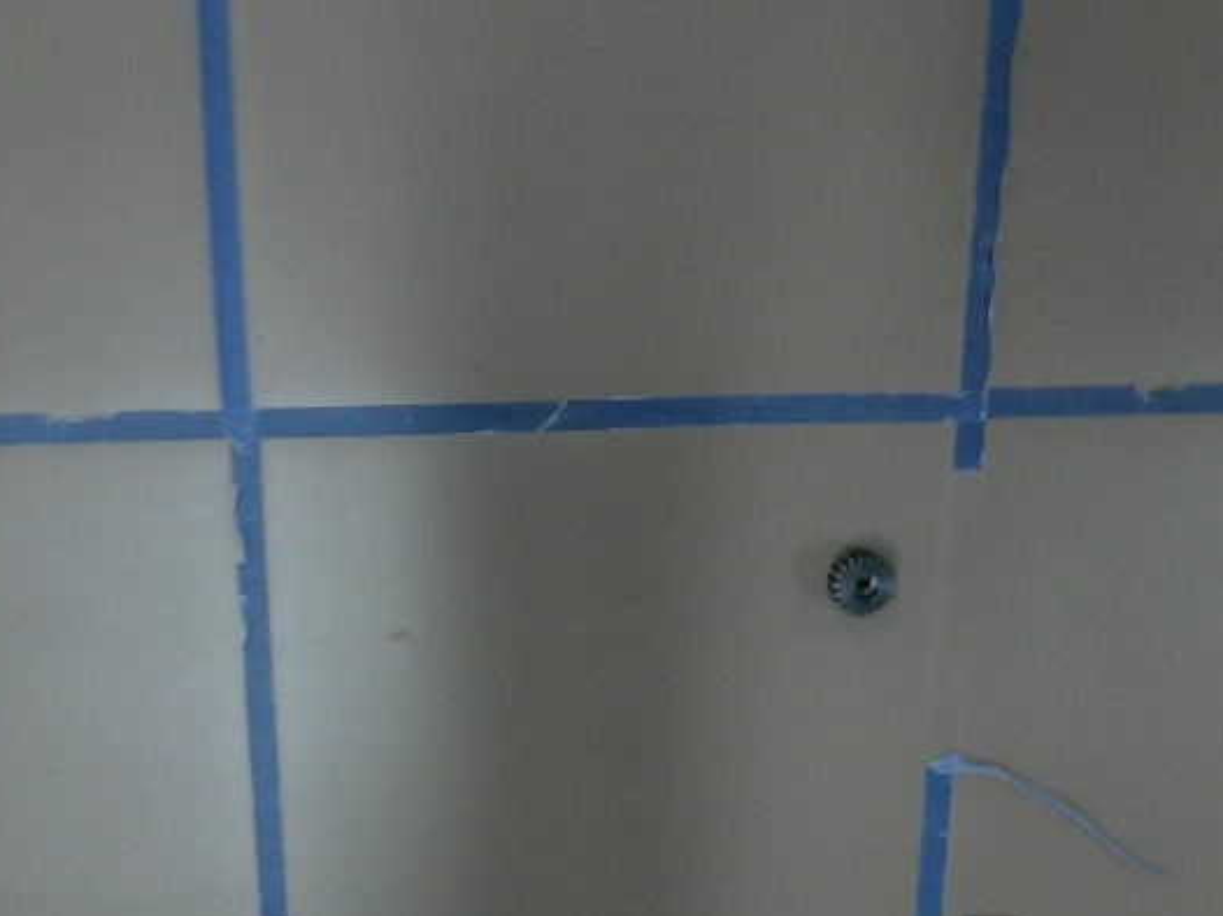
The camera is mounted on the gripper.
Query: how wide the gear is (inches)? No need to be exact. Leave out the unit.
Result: 1
